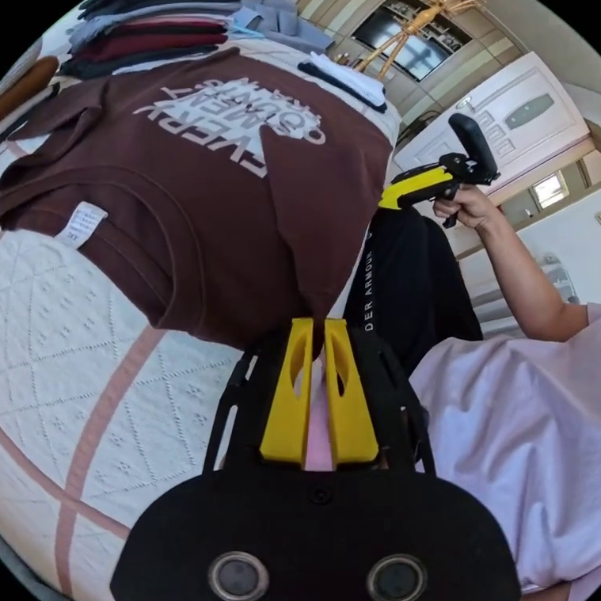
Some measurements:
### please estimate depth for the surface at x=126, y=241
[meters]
The surface at x=126, y=241 sits about 0.126 m away.

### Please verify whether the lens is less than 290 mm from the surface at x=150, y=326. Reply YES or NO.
YES

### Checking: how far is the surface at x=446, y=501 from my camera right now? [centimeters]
The surface at x=446, y=501 sits about 3.4 cm away.

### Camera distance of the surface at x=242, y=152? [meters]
Estimated at 0.206 m.

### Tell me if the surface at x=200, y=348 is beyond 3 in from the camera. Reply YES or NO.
YES

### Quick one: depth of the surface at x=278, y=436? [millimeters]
The surface at x=278, y=436 sits about 62 mm away.

